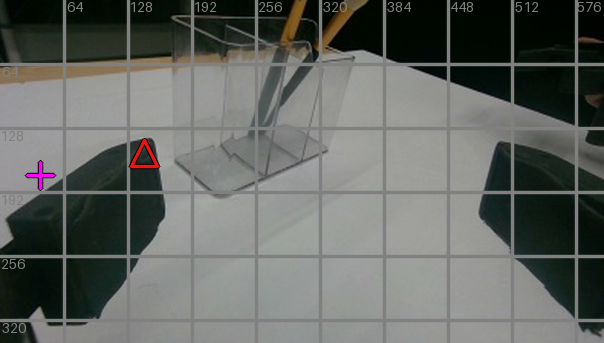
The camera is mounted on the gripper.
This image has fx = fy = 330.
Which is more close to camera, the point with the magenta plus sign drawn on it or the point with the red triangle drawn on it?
the point with the red triangle drawn on it

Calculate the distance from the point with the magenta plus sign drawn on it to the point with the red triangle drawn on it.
18.3 centimeters

